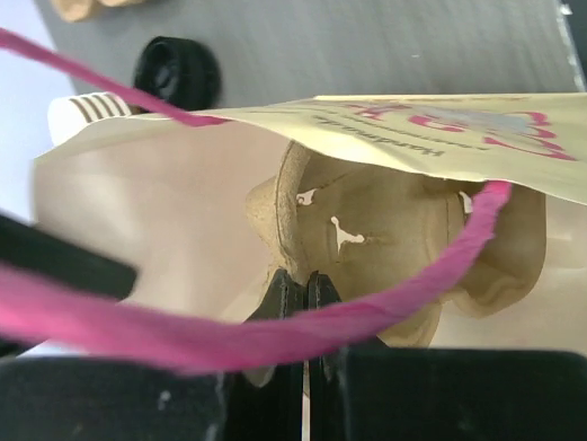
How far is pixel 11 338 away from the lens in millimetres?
151

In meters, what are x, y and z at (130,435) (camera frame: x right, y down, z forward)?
(-0.011, 0.015, 0.031)

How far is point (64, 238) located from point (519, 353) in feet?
0.568

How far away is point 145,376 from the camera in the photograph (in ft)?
0.111

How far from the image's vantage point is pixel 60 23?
2.369ft

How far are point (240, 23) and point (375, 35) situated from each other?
0.168m

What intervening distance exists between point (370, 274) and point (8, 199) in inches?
26.47

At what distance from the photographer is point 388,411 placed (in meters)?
0.031

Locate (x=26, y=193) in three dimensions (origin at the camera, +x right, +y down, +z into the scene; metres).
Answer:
(-0.413, -0.042, 0.700)

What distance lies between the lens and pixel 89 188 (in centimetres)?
17.9

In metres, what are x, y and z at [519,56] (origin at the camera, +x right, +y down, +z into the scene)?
(0.167, -0.121, 0.318)

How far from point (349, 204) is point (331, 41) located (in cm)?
26.7

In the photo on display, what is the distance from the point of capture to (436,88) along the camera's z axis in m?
0.366

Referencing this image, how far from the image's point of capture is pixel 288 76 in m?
0.462

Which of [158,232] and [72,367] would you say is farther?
[158,232]

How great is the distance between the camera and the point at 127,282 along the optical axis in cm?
18.5

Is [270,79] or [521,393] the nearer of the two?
[521,393]

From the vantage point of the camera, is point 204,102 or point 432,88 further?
point 204,102

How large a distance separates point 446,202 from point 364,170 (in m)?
0.044

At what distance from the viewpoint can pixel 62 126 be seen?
0.506m

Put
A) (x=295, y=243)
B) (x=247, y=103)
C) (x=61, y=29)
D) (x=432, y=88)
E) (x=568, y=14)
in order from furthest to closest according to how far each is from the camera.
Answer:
(x=61, y=29) > (x=247, y=103) > (x=432, y=88) > (x=568, y=14) > (x=295, y=243)

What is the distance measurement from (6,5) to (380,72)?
0.673 m

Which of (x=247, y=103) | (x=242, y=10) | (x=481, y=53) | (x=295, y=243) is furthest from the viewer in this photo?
(x=247, y=103)
